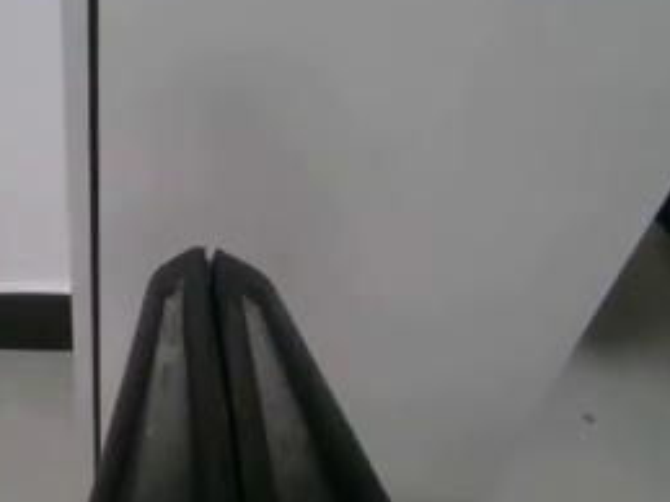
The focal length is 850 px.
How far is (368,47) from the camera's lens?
28.9cm

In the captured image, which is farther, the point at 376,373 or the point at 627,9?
the point at 376,373

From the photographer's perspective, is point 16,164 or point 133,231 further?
point 16,164

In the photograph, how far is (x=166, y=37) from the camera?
27.0 centimetres

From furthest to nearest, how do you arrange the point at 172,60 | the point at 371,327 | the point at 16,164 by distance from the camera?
the point at 16,164
the point at 371,327
the point at 172,60

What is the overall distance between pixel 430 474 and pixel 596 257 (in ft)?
0.526

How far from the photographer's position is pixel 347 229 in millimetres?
340

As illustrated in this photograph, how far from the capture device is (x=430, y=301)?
376 millimetres

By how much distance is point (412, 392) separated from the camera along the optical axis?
1.373 ft

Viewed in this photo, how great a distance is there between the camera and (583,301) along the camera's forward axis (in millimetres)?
395

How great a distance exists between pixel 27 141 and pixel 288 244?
0.961 ft

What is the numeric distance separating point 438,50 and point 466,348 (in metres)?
0.155

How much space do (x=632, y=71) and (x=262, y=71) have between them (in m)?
0.125

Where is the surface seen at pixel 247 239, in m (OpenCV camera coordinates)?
(-0.035, -0.004, 0.331)

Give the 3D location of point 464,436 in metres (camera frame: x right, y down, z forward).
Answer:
(0.063, 0.095, 0.450)

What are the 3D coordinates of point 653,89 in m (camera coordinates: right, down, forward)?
(0.105, -0.054, 0.324)

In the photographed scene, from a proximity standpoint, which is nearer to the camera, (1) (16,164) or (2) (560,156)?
(2) (560,156)

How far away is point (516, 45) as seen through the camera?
0.301 meters

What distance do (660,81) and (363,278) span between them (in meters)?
0.124

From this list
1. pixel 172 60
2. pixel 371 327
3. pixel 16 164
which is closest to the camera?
pixel 172 60

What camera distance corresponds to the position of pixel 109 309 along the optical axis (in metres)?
0.341

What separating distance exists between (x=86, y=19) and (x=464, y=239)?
0.173 meters

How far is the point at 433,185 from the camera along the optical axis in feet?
1.094
